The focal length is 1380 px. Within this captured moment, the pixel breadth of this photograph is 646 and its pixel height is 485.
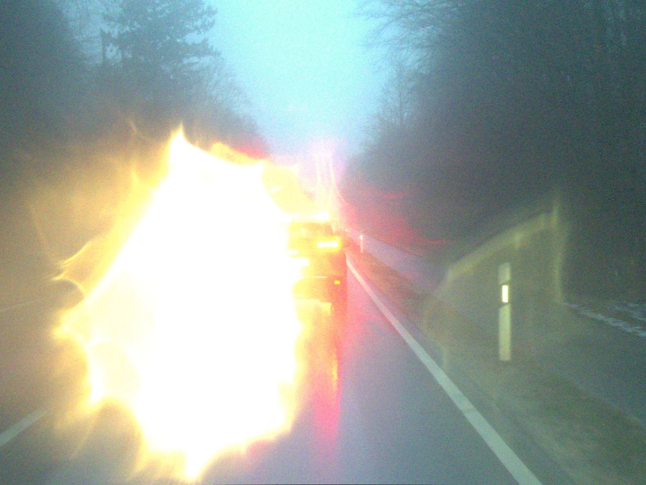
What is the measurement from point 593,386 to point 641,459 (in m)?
4.64

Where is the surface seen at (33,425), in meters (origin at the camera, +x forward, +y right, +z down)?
(10.19, -2.13, 1.34)

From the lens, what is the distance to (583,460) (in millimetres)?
9214

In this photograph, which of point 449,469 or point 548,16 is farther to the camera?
point 548,16

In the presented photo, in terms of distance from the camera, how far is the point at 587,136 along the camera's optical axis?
5390 cm

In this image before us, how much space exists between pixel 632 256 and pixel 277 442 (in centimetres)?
1828

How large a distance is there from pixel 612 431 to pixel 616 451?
950 millimetres

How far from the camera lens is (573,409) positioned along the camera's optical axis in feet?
37.8

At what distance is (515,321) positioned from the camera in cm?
1495

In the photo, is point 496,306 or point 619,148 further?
point 619,148

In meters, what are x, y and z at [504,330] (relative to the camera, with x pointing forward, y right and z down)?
(14.99, 1.97, 0.94)

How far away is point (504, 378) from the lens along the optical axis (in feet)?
45.3

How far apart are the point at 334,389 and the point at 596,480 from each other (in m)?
12.6

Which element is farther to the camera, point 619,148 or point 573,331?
point 619,148

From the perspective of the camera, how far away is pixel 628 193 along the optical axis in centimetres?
4548

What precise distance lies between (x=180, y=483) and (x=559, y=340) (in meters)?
7.74

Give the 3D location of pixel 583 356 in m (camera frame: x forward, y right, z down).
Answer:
(14.85, 2.80, 1.21)

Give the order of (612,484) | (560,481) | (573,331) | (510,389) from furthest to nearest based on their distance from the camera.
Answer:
(573,331)
(510,389)
(612,484)
(560,481)

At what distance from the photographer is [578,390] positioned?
12.6 meters

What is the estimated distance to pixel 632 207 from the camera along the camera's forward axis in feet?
149

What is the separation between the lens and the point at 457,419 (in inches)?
422

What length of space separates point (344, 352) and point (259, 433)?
1.76m

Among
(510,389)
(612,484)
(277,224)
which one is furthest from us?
(277,224)
